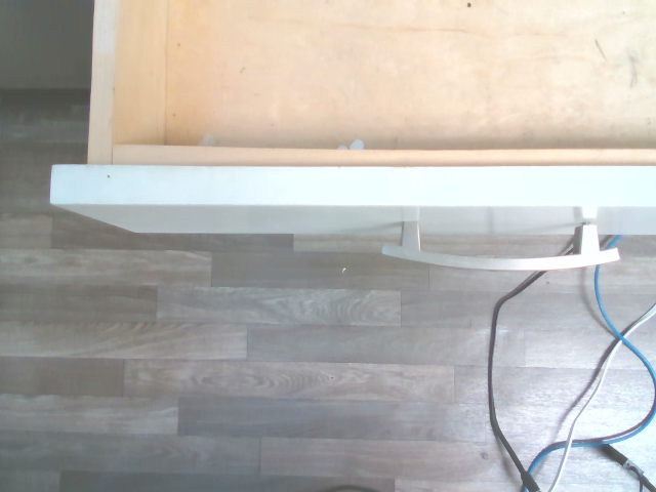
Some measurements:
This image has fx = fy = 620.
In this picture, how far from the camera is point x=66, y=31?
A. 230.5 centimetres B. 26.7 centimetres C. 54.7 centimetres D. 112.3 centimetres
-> D
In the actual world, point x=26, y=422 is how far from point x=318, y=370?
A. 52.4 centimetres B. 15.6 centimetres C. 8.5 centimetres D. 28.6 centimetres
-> A
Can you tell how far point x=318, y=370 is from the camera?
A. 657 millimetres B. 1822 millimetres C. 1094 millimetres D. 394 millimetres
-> C
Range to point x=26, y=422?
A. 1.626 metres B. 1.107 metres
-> B
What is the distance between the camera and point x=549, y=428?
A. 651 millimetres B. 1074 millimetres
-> B
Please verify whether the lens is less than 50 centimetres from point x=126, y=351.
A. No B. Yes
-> A
